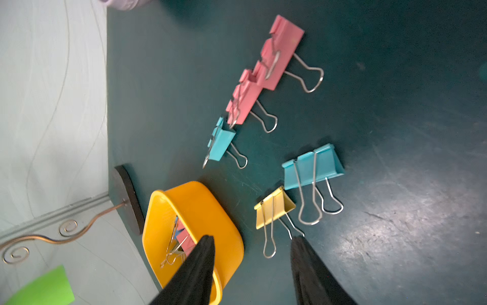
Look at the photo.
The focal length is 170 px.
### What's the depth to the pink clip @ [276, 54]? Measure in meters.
About 0.147 meters.

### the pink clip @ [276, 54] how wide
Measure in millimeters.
About 27 millimeters across.

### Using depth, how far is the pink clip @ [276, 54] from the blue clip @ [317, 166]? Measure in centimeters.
Somewhere around 9.7 centimeters.

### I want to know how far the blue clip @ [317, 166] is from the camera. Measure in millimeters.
I'd estimate 150 millimeters.

